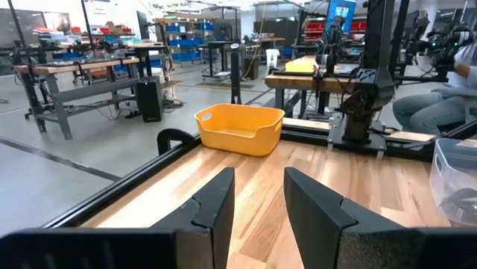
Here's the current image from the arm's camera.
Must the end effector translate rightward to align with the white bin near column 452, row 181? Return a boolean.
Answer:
True
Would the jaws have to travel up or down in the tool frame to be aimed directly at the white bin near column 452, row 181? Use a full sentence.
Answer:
In the gripper's frame, the vertical direction toward the white bin near column 452, row 181 is down.
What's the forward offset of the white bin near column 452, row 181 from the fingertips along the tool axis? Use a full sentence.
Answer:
The axial distance from the jaws to the white bin near column 452, row 181 is 20.0 centimeters.
